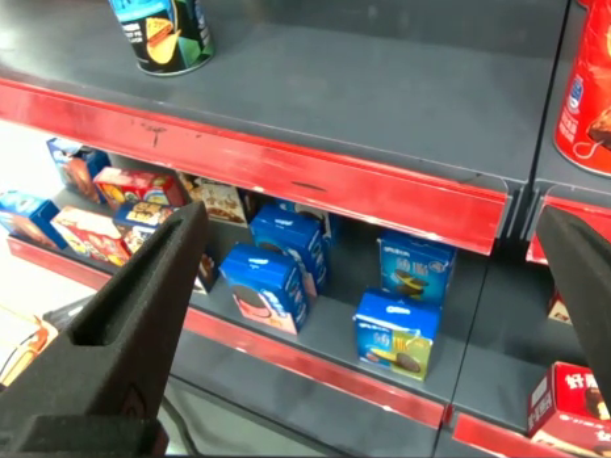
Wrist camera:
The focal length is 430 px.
Q: Between the spot at <581, 198> and the spot at <534, 75>, which is nearer the lens?
A: The spot at <581, 198>
Q: How far into the scene is the spot at <404, 117>, counting from the camera? [cm] No need to be exact.
A: 32cm
Q: Which has the lower depth value, the spot at <133, 391> or the spot at <556, 226>?
A: The spot at <133, 391>
Q: Give me the range from the camera to the spot at <176, 130>. [cm] No need to be exact.
A: 34cm
Q: What's the depth to the spot at <220, 164>? [cm] No need to be exact.
A: 34cm
Q: The spot at <176, 130> from the spot at <556, 226>, distance? [cm] No need to be exact.
A: 29cm
